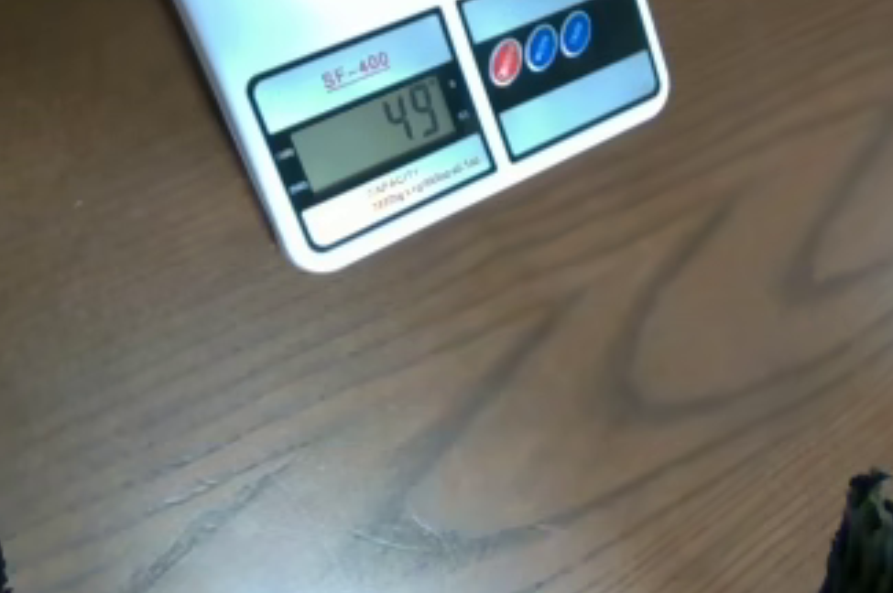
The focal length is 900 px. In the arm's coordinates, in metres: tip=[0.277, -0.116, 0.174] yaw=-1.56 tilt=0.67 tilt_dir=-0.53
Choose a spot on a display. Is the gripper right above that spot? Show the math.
Display: pixel (397, 122)
Spot straight below the gripper: (183, 404)
Gap right in the picture ≈ 0.059 m
Gap up in the picture ≈ 0.086 m
Picture right, in the arm's axes = (cos(yaw), sin(yaw)) = (cos(-1.56), sin(-1.56)) = (0.011, -1.000)
Picture up, in the arm's axes = (-sin(yaw), cos(yaw)) = (1.000, 0.011)
Move = gap right × picture right + gap up × picture up = 0.059 × (0.011, -1.000) + 0.086 × (1.000, 0.011) = (0.087, -0.058) m
New position = tip + move = (0.277, -0.116) + (0.087, -0.058) = (0.364, -0.174) m
Length of the move = √(0.087² + (-0.058)²) = 0.105 m
Lined up (within 0.02 m)? 0.105 ≥ 0.02, so no
